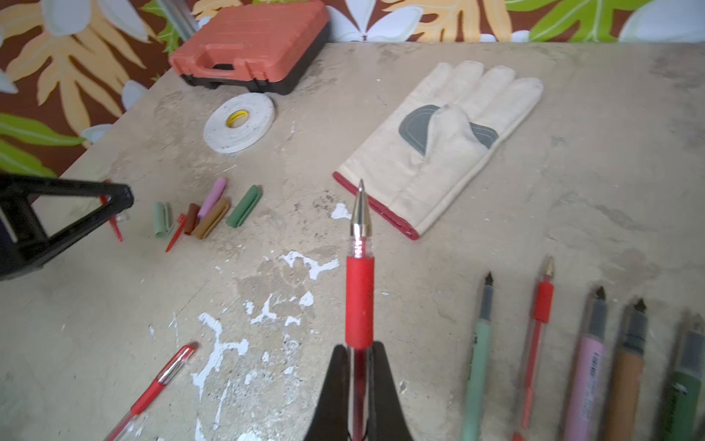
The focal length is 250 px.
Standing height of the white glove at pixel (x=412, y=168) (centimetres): 2.0
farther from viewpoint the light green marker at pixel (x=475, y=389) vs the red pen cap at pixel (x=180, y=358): red pen cap
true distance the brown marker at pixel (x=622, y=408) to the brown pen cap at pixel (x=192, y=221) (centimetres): 42.5
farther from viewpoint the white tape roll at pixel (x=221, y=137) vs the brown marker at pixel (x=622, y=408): white tape roll
